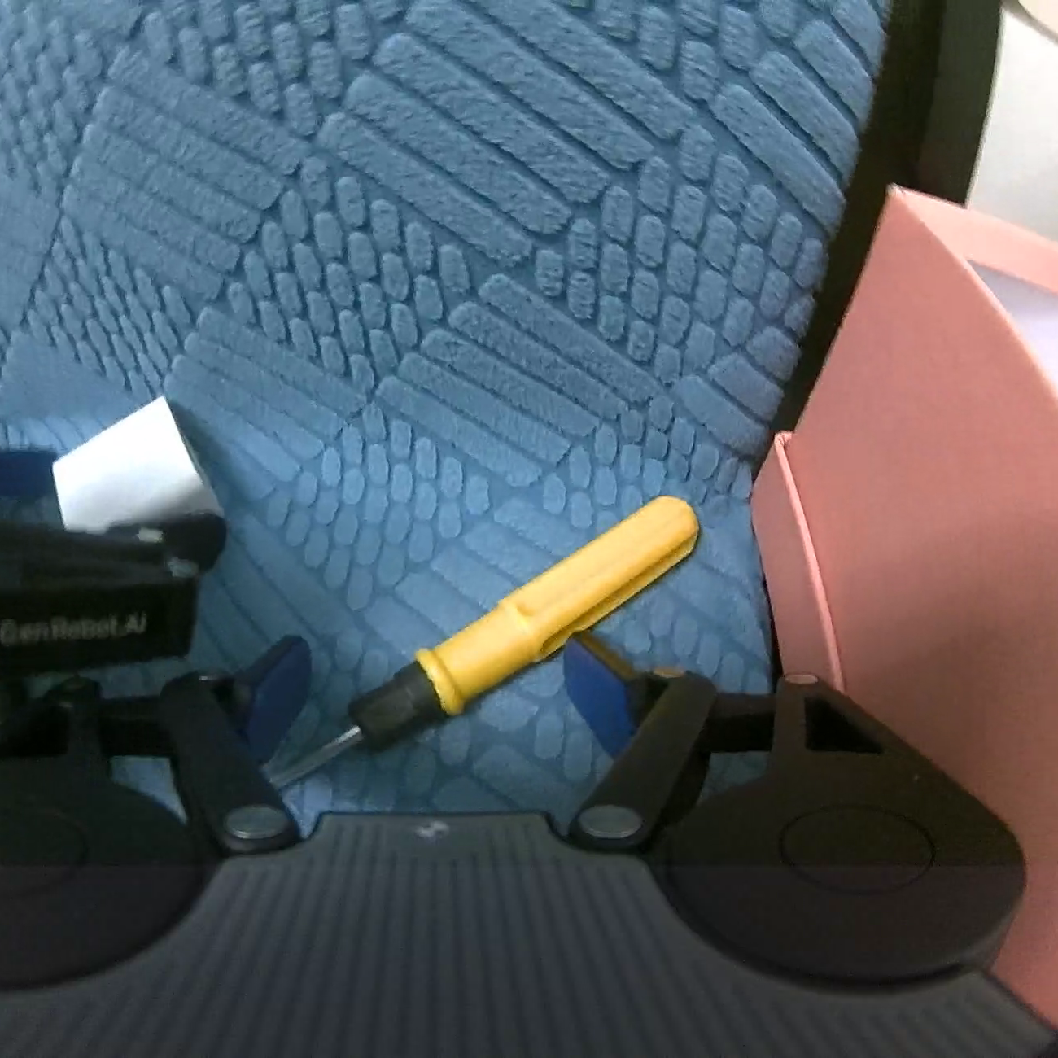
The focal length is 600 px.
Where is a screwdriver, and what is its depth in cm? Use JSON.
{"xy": [613, 567], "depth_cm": 16.2}
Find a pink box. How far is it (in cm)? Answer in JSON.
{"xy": [915, 512], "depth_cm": 9.6}
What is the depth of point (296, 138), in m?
0.126
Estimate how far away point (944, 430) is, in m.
0.085
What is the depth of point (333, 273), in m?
0.156
